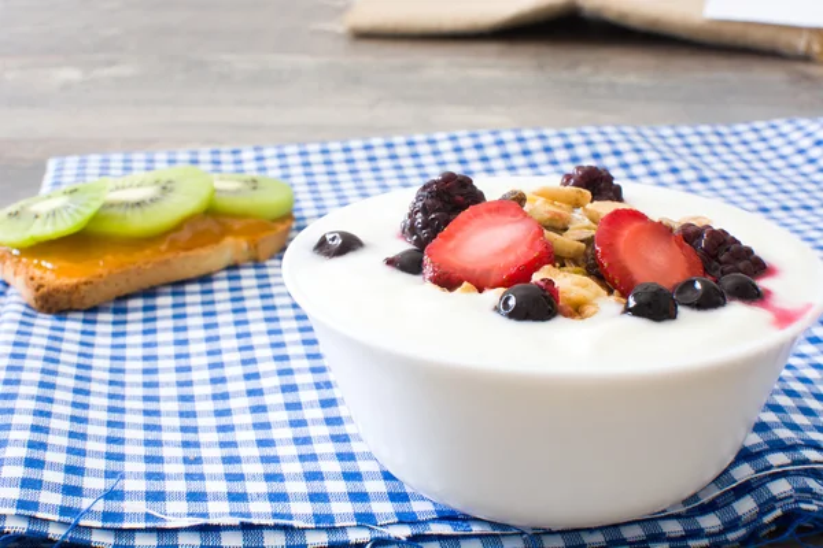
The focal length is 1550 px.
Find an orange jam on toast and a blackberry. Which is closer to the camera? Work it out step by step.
Orange jam on toast: pixel (139, 250), depth ≈ 53.2 cm
Blackberry: pixel (722, 251), depth ≈ 38.7 cm
Compare the depths: 38.7 < 53.2
Closer to the camera: blackberry
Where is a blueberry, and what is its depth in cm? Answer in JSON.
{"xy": [527, 303], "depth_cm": 35.6}
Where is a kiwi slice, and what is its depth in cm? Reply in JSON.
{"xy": [152, 202], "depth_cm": 54.3}
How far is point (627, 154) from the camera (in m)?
0.62
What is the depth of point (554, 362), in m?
0.34
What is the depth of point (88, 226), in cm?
53.5
